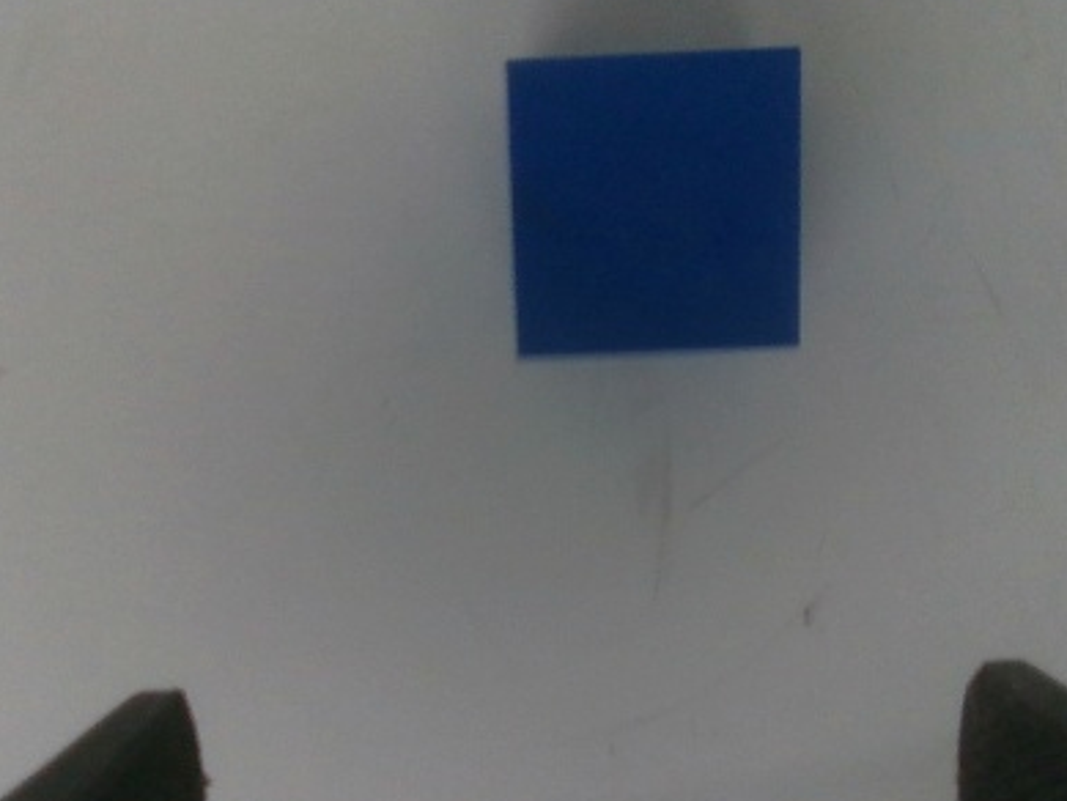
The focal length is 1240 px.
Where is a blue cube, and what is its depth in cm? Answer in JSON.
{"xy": [651, 133], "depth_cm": 19.7}
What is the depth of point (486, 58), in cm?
24.4
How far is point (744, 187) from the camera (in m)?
0.198
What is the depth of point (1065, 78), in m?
0.242
